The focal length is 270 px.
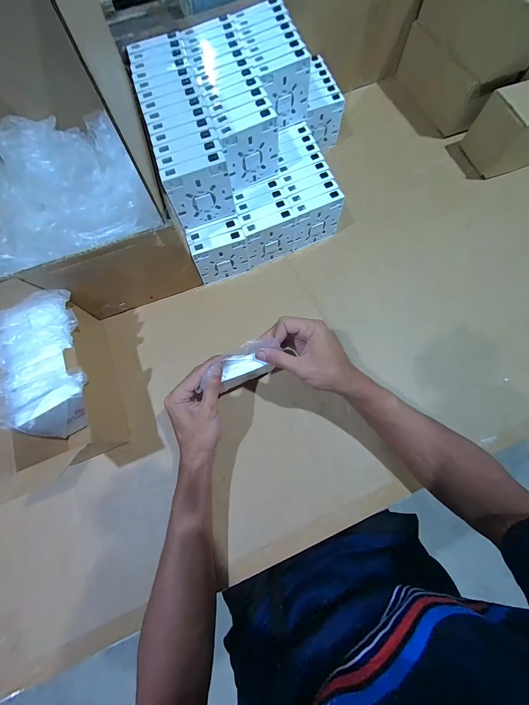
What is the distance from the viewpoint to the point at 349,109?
60.5 centimetres

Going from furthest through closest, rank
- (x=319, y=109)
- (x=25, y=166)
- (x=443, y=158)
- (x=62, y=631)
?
(x=443, y=158) → (x=319, y=109) → (x=25, y=166) → (x=62, y=631)

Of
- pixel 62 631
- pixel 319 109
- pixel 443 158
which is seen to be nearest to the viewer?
pixel 62 631

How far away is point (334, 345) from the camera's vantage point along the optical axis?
335 millimetres

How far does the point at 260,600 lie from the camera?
38.6cm

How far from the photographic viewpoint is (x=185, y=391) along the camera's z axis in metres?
0.341

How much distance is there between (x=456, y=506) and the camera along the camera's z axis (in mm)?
344

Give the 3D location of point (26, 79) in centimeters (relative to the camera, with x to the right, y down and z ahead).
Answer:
(-34.5, -39.7, 39.5)

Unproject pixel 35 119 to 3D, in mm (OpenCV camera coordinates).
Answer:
(-359, -366, 429)

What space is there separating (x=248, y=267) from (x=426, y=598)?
1.606 feet

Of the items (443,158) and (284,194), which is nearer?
(284,194)

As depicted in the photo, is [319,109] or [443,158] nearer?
[319,109]

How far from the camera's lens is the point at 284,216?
42.7 cm

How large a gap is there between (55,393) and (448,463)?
49.0 cm

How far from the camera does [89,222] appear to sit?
0.410m

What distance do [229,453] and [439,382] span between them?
0.342m

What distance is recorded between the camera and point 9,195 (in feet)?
1.333

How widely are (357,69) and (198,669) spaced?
1.009m

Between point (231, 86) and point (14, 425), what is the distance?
52.9 centimetres

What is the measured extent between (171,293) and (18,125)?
1.068 feet

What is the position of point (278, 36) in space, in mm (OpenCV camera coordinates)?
(21, -476, 409)

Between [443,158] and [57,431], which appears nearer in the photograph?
[57,431]

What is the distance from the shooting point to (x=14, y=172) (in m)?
0.411
